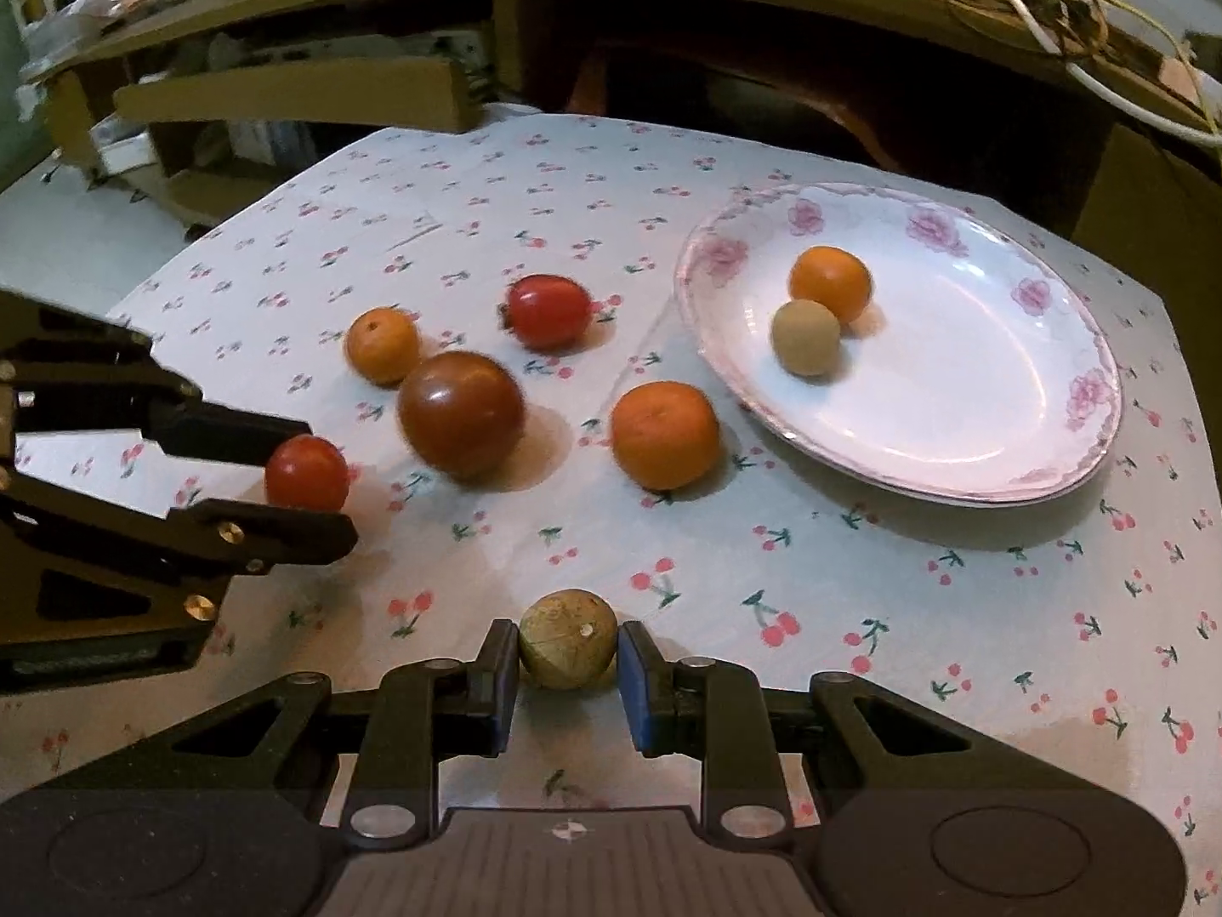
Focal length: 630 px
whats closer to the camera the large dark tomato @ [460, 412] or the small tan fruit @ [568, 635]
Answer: the small tan fruit
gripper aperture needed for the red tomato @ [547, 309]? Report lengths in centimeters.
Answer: 3.4 cm
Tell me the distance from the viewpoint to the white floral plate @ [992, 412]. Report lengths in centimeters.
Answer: 19.5 cm
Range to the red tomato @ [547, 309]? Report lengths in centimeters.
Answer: 22.9 cm
